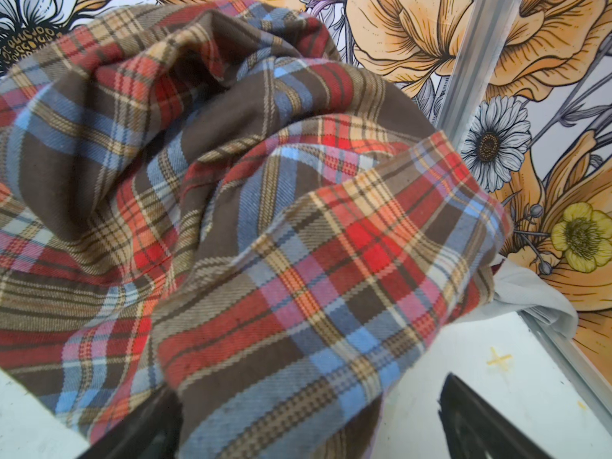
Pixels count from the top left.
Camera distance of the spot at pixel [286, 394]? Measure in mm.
64 mm
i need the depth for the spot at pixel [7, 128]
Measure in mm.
120 mm
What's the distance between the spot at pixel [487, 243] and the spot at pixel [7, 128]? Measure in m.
0.221 m
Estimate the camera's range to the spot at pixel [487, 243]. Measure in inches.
4.6 in
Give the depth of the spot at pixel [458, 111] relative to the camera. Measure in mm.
404 mm
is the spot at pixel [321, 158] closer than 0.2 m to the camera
yes
